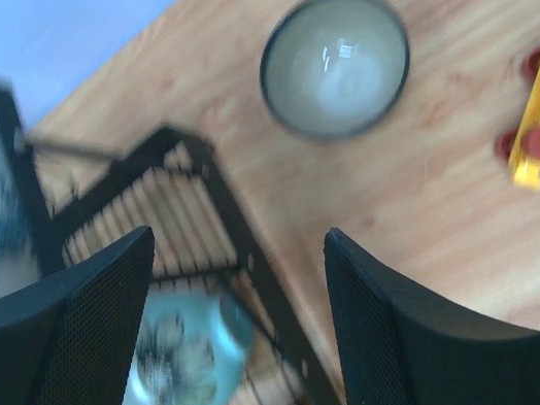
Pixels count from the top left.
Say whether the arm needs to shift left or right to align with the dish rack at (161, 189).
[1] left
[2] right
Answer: 1
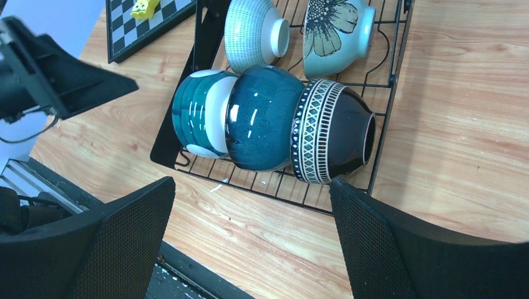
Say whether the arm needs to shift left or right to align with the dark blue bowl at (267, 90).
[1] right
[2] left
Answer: 1
